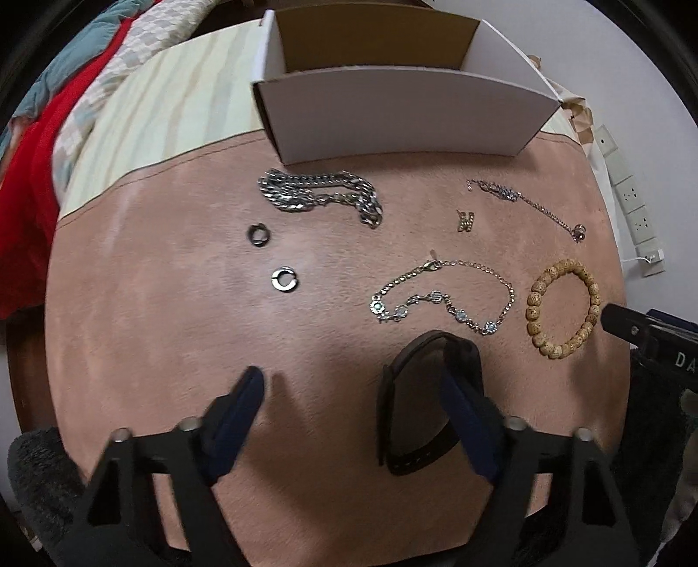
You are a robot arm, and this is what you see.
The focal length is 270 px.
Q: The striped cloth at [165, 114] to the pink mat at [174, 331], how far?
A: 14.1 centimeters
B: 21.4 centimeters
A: B: 21.4 centimeters
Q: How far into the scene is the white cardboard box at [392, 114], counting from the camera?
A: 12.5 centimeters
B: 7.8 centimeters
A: A: 12.5 centimeters
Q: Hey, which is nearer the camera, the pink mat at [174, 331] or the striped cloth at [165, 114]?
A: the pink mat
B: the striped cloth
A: A: the pink mat
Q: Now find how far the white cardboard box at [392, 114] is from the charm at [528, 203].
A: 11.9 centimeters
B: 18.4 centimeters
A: A: 11.9 centimeters
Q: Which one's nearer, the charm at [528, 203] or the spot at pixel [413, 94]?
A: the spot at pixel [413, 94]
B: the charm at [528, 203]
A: A: the spot at pixel [413, 94]
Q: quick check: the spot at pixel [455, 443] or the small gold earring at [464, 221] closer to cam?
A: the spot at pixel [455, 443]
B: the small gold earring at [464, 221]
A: A: the spot at pixel [455, 443]
